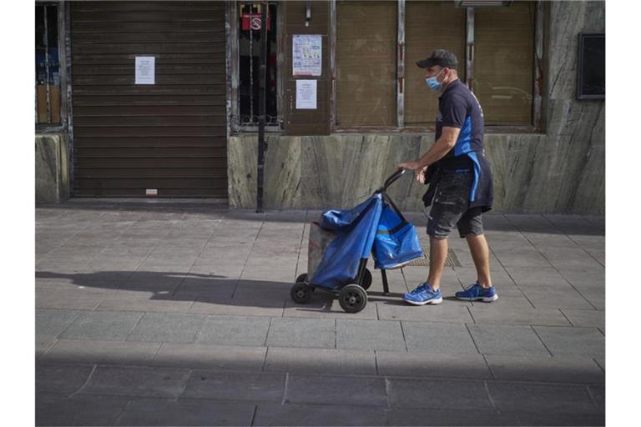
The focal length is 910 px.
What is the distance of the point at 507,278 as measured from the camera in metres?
8.22

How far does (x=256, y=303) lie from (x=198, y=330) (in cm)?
84

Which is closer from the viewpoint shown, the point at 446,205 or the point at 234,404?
the point at 234,404

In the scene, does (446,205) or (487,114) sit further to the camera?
(487,114)

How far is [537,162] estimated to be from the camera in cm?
1147

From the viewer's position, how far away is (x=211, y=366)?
5637 mm

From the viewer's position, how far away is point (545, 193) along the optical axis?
11.5 meters

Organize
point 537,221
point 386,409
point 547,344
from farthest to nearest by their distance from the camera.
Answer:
point 537,221 > point 547,344 > point 386,409

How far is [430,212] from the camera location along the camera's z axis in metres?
7.12

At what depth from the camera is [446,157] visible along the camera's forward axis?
7047 mm

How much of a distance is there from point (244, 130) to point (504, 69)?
3.41 m

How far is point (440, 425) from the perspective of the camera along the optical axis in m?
4.77

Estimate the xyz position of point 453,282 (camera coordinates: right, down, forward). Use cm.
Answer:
(117, 60, 802)

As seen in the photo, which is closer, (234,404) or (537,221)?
(234,404)

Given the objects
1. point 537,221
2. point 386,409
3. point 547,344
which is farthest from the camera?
point 537,221

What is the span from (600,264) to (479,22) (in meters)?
4.06

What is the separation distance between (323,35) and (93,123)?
3.38m

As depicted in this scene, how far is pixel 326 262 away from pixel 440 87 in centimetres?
162

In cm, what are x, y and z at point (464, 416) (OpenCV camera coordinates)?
(77, 109, 491)

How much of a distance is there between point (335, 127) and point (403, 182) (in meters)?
1.12

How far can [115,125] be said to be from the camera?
40.3 ft

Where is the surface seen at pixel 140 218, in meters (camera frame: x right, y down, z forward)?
(-2.18, 0.07, 11.06)

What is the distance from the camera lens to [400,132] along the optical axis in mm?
11633
